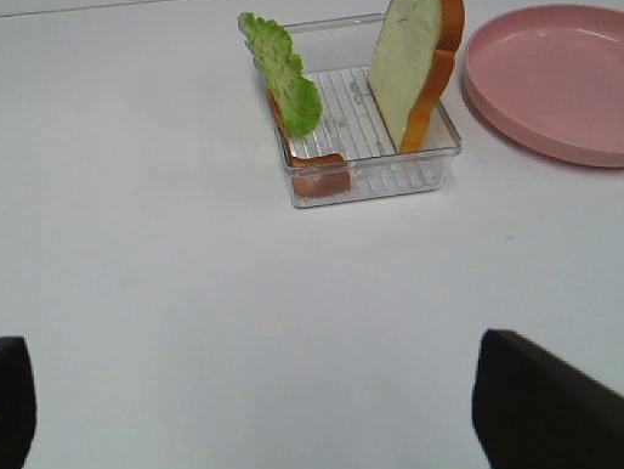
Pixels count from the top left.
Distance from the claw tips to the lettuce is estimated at 16 inches.
